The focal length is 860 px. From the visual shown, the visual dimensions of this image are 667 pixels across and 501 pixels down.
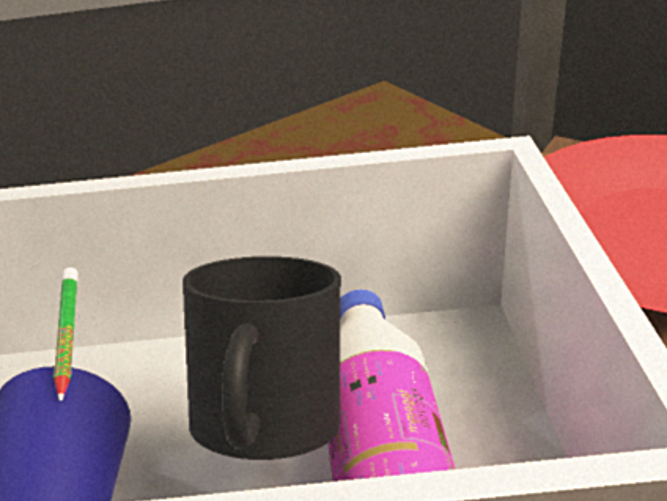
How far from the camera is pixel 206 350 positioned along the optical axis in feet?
1.268

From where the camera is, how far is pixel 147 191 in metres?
0.504

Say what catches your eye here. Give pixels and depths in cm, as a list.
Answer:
- mug [277,359]: 38.1 cm
- pen [65,331]: 44.6 cm

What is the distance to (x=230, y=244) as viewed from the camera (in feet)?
1.744

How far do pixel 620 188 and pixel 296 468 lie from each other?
0.369m

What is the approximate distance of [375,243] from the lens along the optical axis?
54.3 centimetres

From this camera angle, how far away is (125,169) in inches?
95.62

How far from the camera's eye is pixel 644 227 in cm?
64.6

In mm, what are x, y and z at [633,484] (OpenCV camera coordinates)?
(106, 83, 312)

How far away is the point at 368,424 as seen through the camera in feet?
1.373

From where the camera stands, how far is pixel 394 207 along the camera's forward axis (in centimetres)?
52.9

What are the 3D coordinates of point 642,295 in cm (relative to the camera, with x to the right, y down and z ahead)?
(19.9, 2.9, 56.8)
